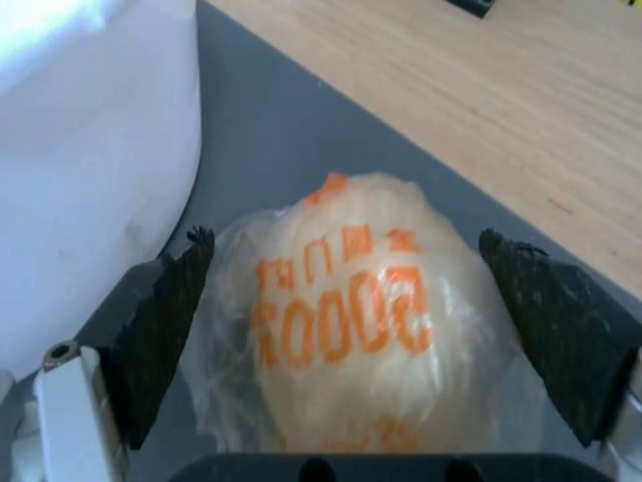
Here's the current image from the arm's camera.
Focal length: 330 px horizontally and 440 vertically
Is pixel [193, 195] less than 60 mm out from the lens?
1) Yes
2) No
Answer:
2) No
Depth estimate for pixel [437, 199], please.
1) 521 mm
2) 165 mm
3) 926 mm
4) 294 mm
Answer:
2) 165 mm
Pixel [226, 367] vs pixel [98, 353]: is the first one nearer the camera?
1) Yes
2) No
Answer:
2) No
